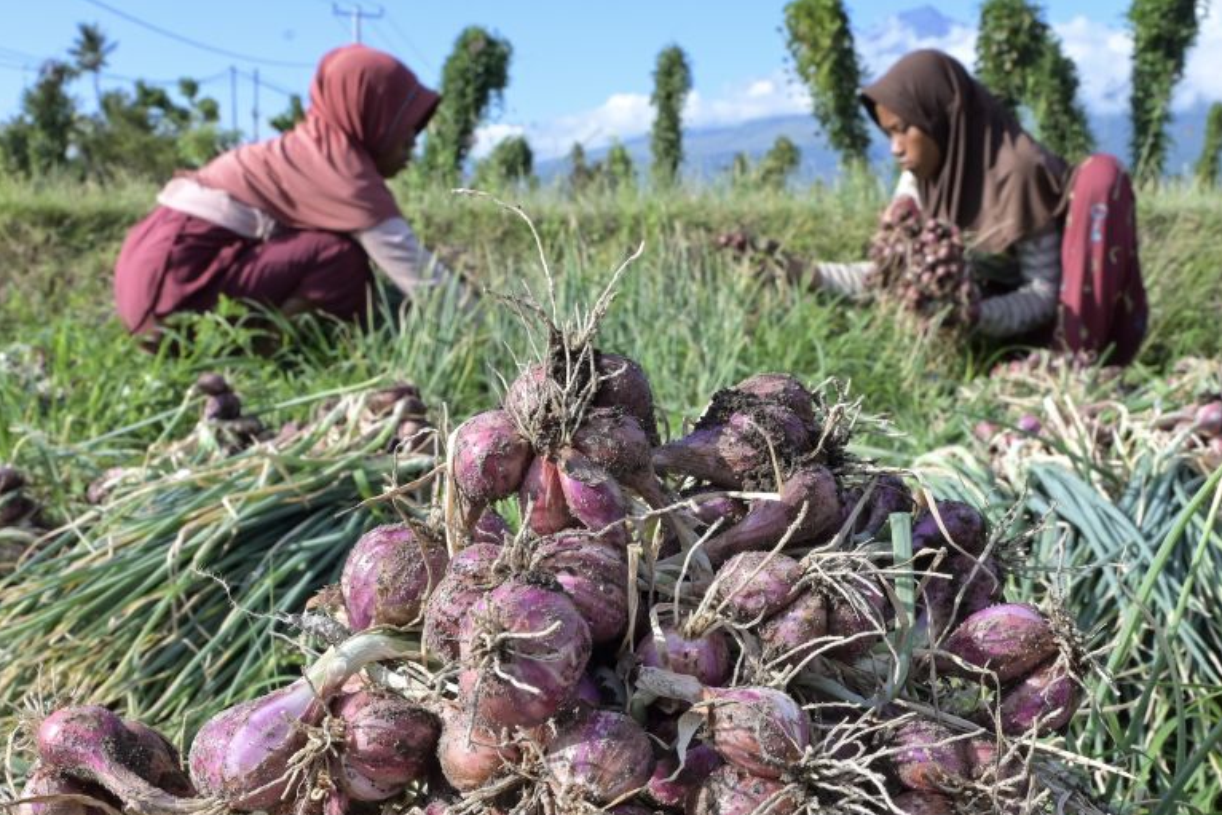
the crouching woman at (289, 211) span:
0.94 m
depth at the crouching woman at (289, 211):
3.50 m
